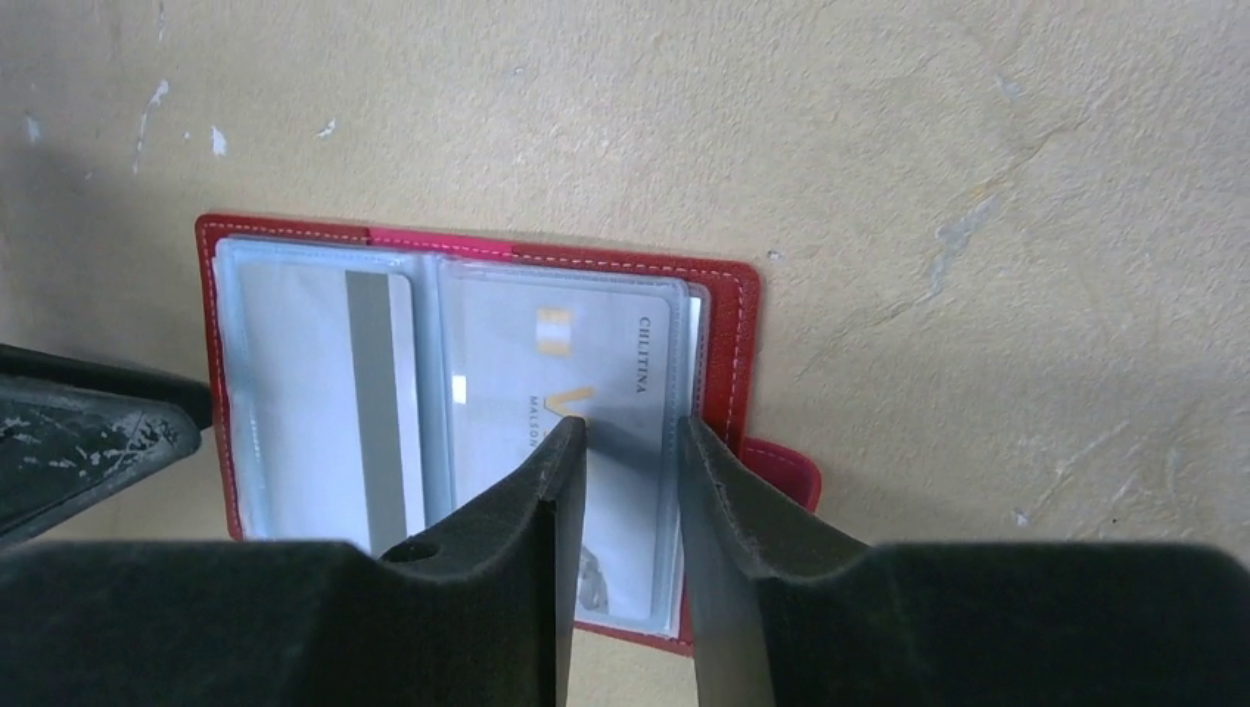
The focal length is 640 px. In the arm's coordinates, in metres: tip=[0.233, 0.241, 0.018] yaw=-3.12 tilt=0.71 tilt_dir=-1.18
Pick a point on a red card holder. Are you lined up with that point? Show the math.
Red card holder: pixel (727, 279)
Where the gripper would land if it went straight down: (637, 421)
Gap right in the image ≈ 0.021 m
Gap up in the image ≈ 0.035 m
Image right, in the arm's axes = (cos(yaw), sin(yaw)) = (cos(-3.12), sin(-3.12)) = (-1.000, -0.022)
Image up, in the arm's axes = (-sin(yaw), cos(yaw)) = (0.022, -1.000)
Move = gap right * image right + gap up * image up = 0.021 * (-1.000, -0.022) + 0.035 * (0.022, -1.000) = (-0.020, -0.035) m
Goal = tip + move = (0.233, 0.241) + (-0.020, -0.035) = (0.213, 0.206) m
Distance to move = sqrt((-0.020)^2 + (-0.035)^2) = 0.040 m
Lined up (within 0.02 m)? 0.040 >= 0.02, so no
